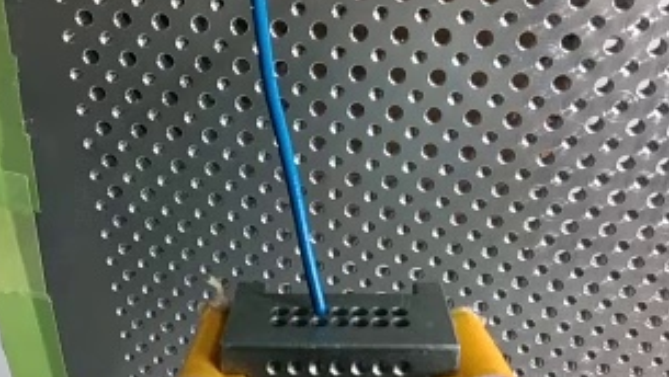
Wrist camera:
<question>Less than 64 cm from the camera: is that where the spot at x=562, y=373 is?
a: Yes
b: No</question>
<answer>a</answer>
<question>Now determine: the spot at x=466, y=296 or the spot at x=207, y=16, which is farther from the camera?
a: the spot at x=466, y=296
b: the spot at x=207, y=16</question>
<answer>a</answer>
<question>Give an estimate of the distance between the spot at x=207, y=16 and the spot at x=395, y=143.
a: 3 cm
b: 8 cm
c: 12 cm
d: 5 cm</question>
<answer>c</answer>
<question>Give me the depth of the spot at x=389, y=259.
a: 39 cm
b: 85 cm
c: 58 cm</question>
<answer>a</answer>
